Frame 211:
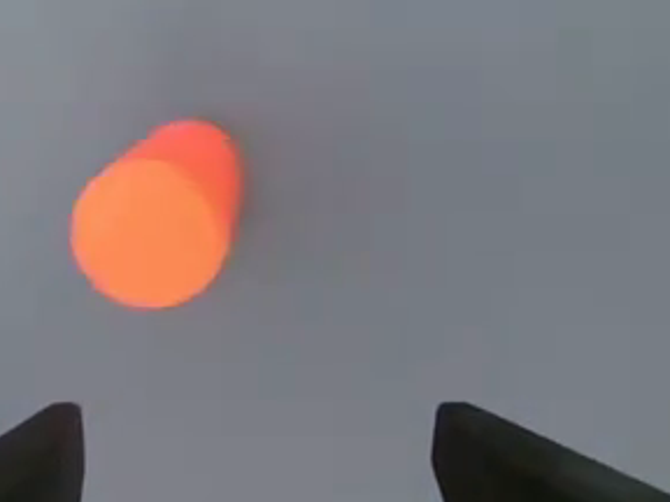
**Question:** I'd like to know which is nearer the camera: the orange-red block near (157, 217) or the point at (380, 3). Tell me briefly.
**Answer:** I'd say the orange-red block near (157, 217).

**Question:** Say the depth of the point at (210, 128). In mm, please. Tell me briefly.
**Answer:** About 190 millimeters.

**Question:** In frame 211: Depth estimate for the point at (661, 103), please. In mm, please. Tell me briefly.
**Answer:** It's 200 millimeters away.

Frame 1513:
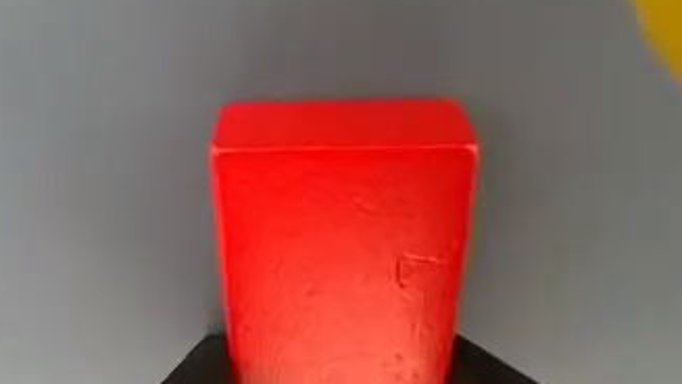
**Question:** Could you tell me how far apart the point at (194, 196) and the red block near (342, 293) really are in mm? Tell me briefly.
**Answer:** Around 25 millimeters.

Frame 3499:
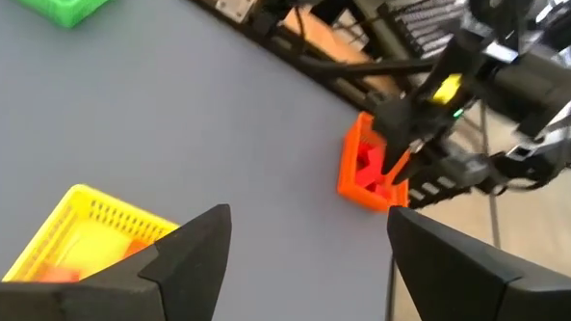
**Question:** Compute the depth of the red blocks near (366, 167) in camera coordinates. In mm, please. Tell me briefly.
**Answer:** The depth is 556 millimeters.

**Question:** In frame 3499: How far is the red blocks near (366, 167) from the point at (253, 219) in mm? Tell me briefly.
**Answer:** ~237 millimeters

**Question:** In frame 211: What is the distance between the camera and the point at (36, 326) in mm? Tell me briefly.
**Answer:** About 206 millimeters from the camera.

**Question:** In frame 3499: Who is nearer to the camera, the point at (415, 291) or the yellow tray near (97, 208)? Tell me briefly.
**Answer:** The point at (415, 291) is closest.

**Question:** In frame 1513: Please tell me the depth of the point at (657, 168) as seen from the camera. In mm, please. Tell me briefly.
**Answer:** About 97 millimeters.

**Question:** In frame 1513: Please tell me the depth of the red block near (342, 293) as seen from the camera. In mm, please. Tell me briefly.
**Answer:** It's about 87 millimeters away.

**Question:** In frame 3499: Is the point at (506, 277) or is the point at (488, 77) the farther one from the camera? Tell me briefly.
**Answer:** The point at (488, 77).

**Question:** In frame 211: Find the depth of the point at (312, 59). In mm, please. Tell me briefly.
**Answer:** Roughly 191 millimeters from the viewpoint.

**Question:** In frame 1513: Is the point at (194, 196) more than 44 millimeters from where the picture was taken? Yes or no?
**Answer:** yes

